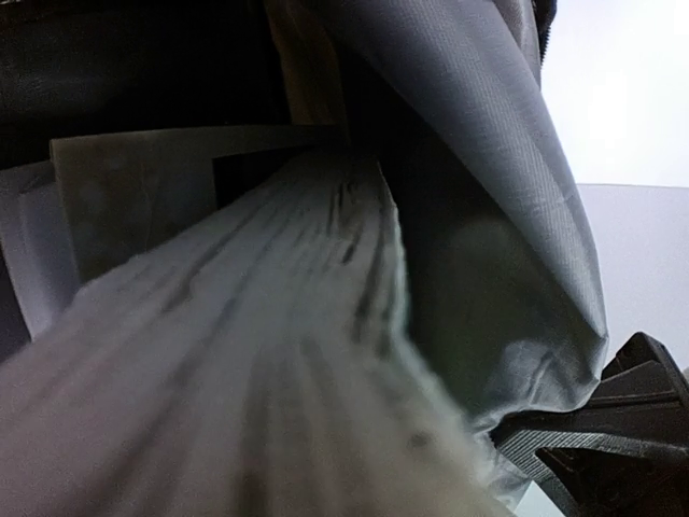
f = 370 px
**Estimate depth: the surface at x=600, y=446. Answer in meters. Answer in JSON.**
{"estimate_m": 0.087}

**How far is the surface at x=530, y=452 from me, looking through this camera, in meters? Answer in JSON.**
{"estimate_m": 0.096}

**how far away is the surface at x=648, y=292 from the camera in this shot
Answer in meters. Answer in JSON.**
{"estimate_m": 0.561}

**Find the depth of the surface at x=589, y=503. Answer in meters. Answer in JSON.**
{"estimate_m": 0.096}

